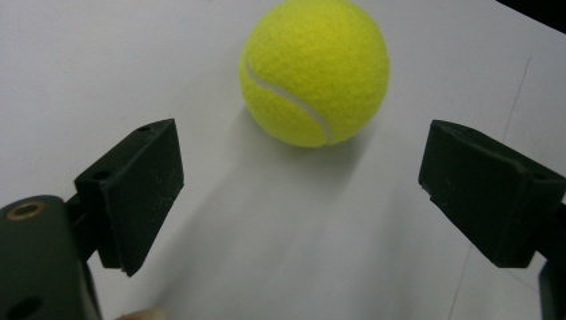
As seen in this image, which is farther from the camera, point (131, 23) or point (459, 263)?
point (131, 23)

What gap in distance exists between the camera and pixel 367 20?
11.5 centimetres

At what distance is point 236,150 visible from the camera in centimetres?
14.6

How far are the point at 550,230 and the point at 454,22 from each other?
232mm

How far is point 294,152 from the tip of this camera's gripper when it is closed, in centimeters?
4.3

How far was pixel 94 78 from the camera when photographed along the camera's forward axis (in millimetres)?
153

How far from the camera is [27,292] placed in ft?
0.143

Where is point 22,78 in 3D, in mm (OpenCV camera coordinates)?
(-132, -42, 146)

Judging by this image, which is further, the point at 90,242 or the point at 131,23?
the point at 131,23

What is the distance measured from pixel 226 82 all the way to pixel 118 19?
82mm

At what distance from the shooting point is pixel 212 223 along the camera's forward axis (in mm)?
126

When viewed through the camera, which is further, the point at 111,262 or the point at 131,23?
the point at 131,23

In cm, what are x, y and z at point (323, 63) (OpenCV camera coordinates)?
(1.5, -3.5, 10.5)

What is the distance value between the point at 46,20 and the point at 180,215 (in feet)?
0.483

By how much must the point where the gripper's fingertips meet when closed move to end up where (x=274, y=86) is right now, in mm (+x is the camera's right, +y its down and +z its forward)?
(-8, -24, 4)

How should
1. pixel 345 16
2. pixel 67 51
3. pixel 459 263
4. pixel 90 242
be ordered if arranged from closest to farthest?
1. pixel 90 242
2. pixel 345 16
3. pixel 459 263
4. pixel 67 51

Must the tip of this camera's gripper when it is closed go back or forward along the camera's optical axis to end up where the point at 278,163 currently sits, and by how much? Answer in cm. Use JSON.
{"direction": "forward", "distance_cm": 3.8}

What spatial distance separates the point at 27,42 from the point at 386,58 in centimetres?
18.8

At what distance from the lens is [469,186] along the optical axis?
80 millimetres

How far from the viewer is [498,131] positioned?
18.6 centimetres

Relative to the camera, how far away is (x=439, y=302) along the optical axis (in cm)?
12.7

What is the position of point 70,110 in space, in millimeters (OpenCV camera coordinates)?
(-105, -25, 141)

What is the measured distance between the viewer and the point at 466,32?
0.767 feet

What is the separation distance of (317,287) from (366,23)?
0.358 feet

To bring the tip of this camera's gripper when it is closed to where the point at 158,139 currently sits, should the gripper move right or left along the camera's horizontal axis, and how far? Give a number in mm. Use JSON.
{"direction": "left", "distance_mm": 41}

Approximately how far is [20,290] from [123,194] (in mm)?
27

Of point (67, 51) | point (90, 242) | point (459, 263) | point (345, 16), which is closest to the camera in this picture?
point (90, 242)
